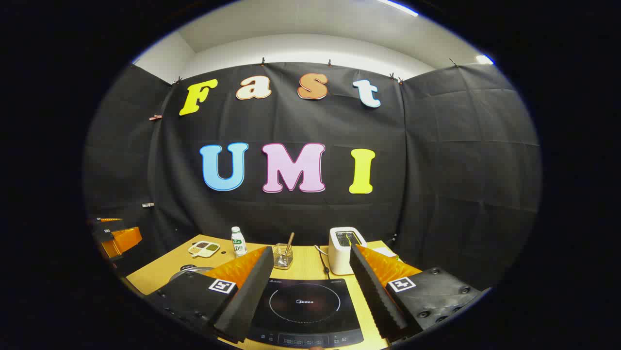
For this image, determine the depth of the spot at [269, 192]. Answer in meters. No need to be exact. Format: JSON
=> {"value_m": 0.92}
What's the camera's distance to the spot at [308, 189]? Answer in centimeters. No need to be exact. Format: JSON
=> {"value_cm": 94}
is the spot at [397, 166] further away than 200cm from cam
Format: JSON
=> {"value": false}
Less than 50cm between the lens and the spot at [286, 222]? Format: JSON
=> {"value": false}
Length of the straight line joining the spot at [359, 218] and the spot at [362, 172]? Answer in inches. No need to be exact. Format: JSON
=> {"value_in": 14}
